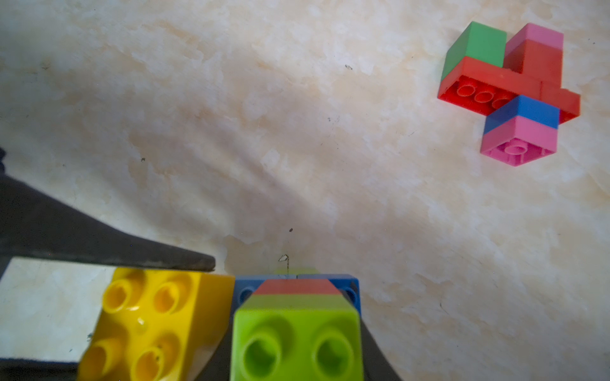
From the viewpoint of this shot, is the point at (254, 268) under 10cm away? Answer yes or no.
no

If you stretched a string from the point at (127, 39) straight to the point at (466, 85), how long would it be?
32.4cm

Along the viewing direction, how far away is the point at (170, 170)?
18.2cm

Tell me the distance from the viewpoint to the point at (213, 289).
8.2cm

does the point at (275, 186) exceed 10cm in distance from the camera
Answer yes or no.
yes

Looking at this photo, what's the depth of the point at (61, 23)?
21.8cm

